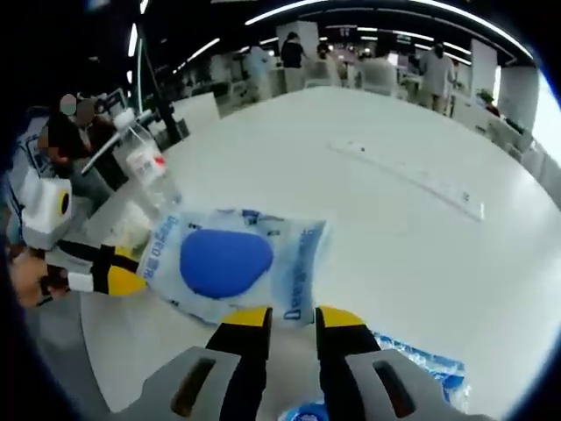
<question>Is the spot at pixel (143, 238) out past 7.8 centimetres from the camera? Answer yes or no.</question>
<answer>yes</answer>
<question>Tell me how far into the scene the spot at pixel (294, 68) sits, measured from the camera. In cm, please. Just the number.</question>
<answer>233.2</answer>
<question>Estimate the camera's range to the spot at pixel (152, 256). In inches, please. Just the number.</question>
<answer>7.1</answer>
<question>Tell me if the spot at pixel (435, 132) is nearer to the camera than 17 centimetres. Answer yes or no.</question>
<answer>no</answer>
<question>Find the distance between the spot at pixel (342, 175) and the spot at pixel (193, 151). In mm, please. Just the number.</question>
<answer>368</answer>
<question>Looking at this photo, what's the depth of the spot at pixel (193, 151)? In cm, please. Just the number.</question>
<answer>40.1</answer>
